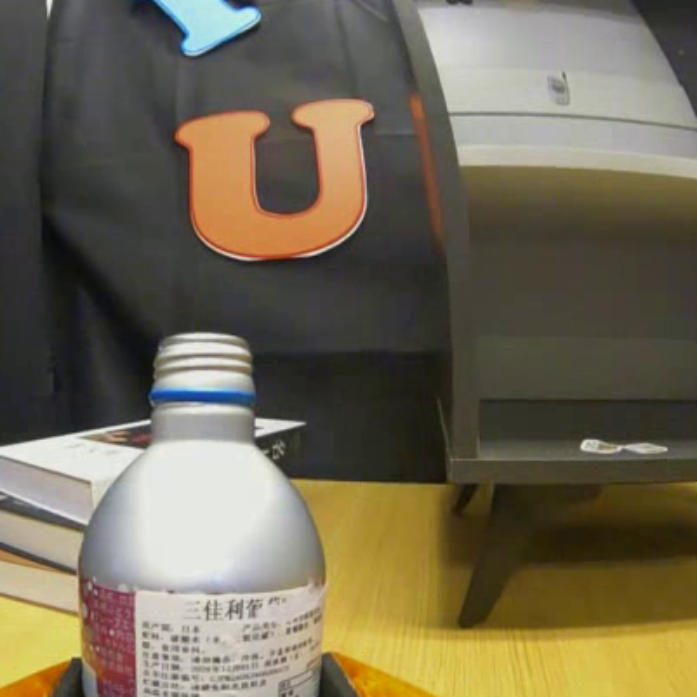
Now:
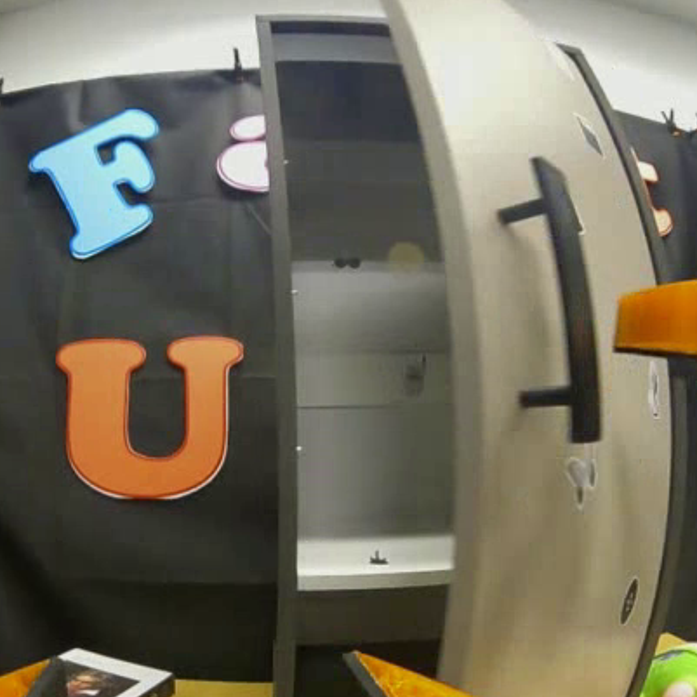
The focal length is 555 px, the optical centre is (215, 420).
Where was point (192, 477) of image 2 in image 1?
[330, 231]
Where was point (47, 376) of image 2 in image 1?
[166, 152]
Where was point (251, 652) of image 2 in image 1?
[404, 434]
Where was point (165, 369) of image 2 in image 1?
[292, 132]
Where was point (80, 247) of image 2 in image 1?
[191, 47]
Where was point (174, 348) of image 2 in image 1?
[299, 113]
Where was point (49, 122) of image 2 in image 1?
out of view
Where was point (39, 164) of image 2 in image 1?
out of view
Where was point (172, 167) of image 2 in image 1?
out of view
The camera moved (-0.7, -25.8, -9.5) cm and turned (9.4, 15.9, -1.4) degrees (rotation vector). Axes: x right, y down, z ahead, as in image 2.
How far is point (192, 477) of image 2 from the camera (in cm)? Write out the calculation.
In image 1: (330, 231)
Lens distortion: too large to triangulate
Estimated depth ≈ 83.3 cm
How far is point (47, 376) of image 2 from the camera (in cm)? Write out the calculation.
In image 1: (166, 152)
Lens distortion: too large to triangulate
Estimated depth ≈ 88.2 cm
